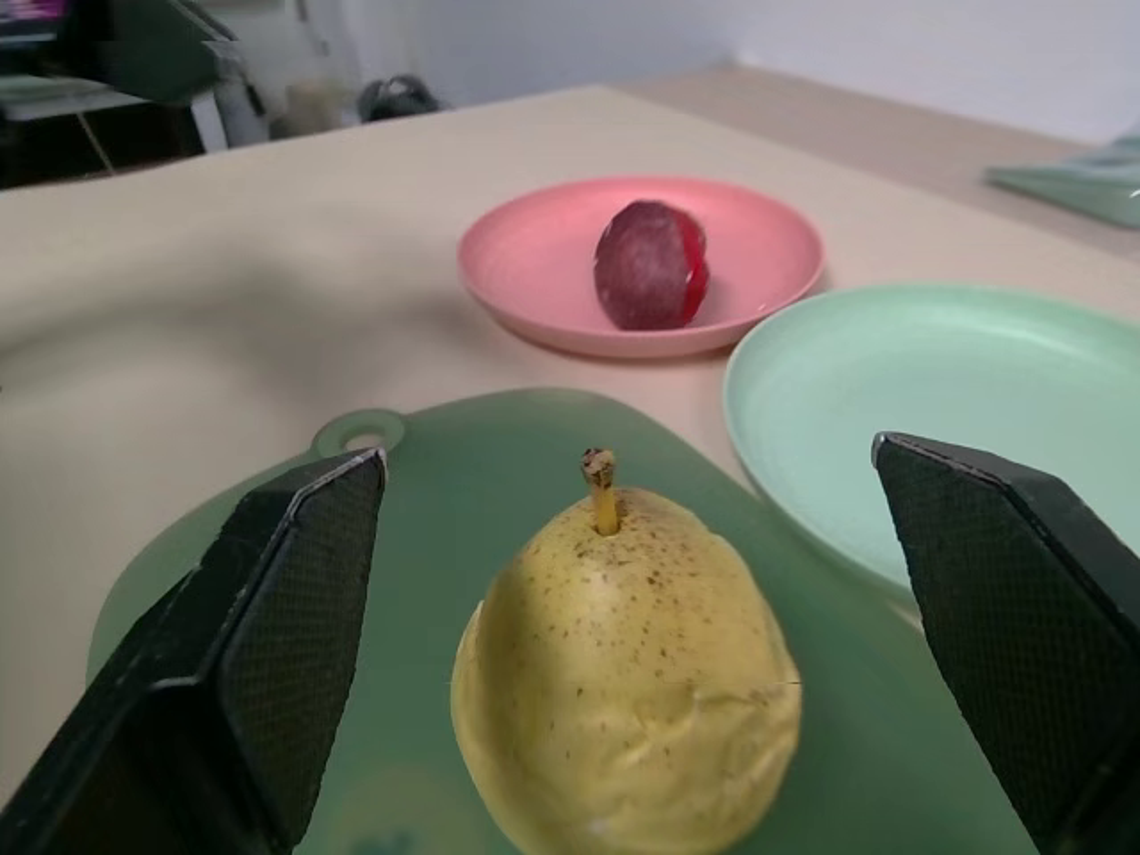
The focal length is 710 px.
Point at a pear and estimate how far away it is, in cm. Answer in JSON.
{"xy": [624, 649], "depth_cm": 11.6}
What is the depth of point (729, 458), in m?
0.27
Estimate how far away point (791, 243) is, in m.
0.38
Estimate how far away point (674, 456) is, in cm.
26.6
